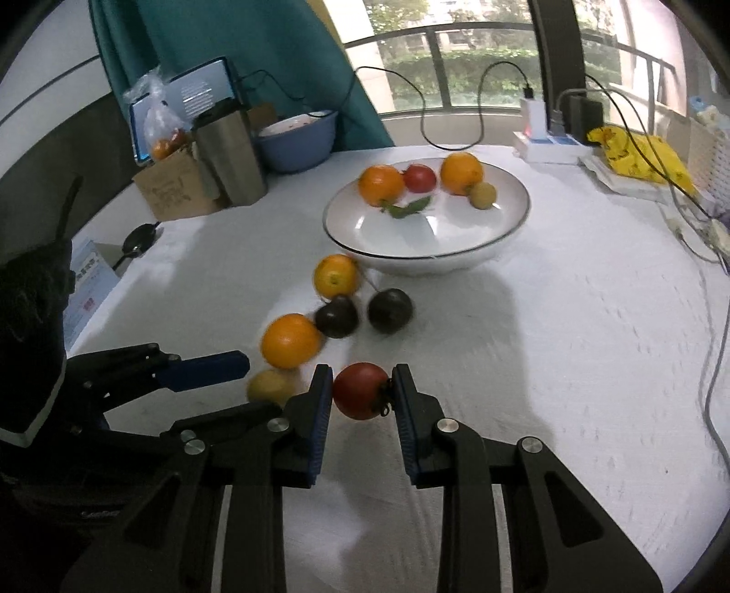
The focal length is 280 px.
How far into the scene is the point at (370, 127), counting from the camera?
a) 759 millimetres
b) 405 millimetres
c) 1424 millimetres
b) 405 millimetres
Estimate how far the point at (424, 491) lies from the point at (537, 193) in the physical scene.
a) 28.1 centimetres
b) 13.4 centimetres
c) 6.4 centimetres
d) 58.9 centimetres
a) 28.1 centimetres
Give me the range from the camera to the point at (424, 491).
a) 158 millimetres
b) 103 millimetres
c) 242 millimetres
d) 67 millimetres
b) 103 millimetres
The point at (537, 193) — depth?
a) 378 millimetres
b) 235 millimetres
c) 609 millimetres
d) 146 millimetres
b) 235 millimetres
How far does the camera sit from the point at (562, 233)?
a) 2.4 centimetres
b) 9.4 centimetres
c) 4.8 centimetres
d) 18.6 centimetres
d) 18.6 centimetres
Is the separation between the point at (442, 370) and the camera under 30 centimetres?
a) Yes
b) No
a) Yes
